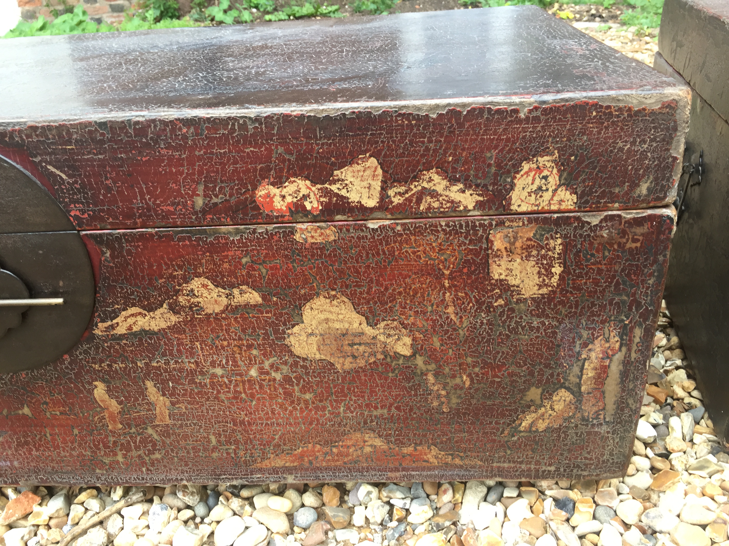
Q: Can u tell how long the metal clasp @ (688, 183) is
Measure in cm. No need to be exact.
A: 6
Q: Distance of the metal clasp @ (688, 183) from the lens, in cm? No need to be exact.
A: 65
